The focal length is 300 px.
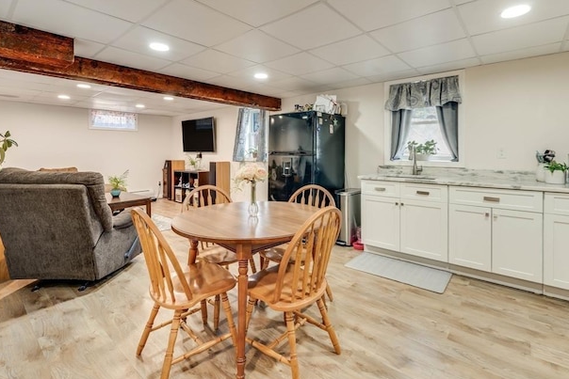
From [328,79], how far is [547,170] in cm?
256

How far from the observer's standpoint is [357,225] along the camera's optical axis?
4.16 m

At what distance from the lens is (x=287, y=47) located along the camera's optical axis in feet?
9.02

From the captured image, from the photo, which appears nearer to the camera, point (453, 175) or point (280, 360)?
point (280, 360)

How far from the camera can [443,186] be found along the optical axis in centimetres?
304

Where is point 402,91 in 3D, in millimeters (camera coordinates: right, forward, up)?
(1516, 3750, 1257)

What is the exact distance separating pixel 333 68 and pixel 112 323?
127 inches

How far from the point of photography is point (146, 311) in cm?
237

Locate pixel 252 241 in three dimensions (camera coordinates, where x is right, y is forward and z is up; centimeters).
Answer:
(-17, 162, -28)

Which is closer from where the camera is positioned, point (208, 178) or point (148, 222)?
point (148, 222)

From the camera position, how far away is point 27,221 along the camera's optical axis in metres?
2.56

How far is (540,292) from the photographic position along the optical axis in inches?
102

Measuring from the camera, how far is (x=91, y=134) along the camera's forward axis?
6.86m

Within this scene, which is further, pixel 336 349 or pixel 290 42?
pixel 290 42

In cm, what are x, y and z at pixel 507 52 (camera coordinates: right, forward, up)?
(215, 280, 133)

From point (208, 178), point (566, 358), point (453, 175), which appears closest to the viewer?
point (566, 358)

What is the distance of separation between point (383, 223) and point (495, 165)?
1.35 m

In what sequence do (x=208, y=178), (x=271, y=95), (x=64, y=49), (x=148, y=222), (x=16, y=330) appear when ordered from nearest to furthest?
(x=148, y=222)
(x=16, y=330)
(x=64, y=49)
(x=271, y=95)
(x=208, y=178)

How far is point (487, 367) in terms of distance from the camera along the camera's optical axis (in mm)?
1723

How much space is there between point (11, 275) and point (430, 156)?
179 inches

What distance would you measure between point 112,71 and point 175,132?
4926 mm

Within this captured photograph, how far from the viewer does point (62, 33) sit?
2467mm

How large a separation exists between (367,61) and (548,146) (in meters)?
1.99
